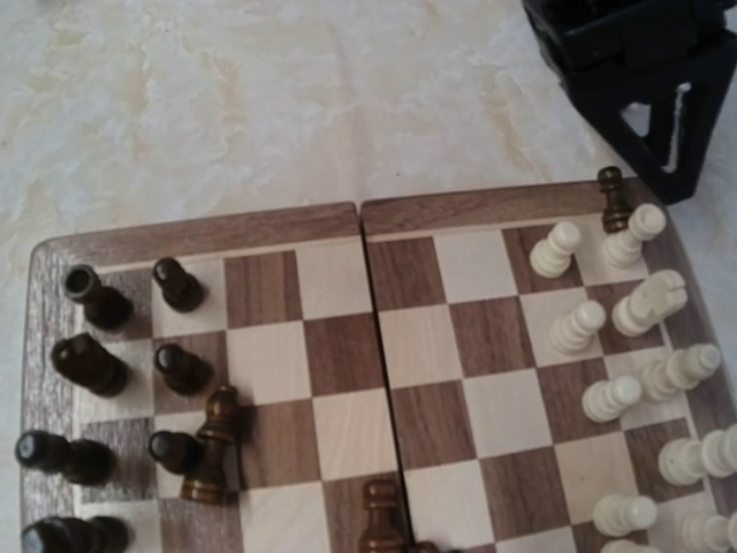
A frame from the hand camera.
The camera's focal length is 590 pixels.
To pick up the small dark pawn at pixel (182, 293), how wide is it across?
~1.3 cm
Range to the small dark pawn at pixel (182, 293)?
~21.7 cm
Estimate depth: the board at pixel (282, 322).
~22.7 cm
